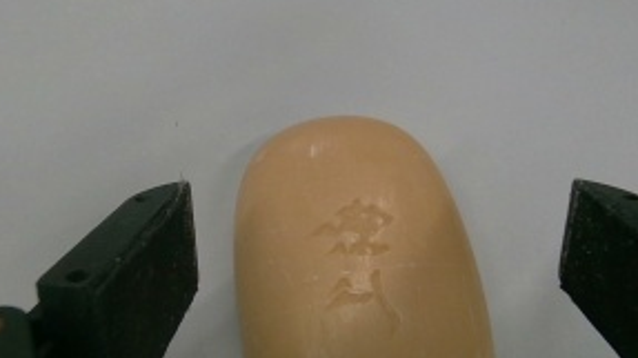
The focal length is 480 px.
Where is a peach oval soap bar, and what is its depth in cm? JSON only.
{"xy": [363, 303], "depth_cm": 10.3}
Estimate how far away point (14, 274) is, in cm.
12.9
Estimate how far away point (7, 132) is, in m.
0.149
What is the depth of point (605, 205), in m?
0.084
